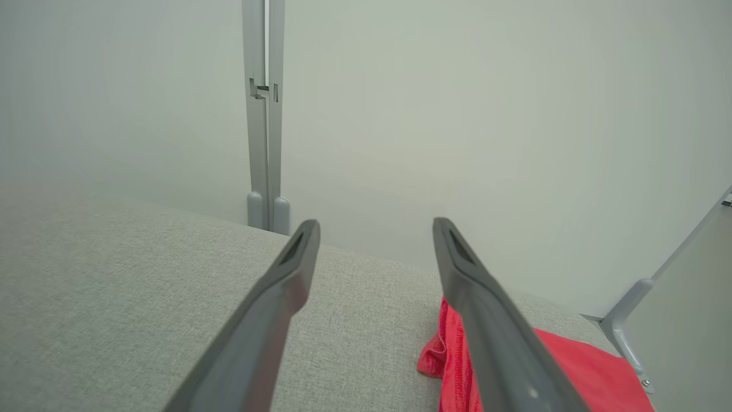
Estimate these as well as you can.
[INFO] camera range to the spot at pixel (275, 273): 8.4cm.
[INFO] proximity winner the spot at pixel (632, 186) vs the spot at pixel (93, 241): The spot at pixel (93, 241).
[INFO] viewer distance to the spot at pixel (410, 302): 32.2cm.
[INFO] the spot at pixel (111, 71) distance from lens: 59.5cm.
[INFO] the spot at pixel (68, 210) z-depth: 34.6cm.
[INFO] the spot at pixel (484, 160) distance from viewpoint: 58.1cm.
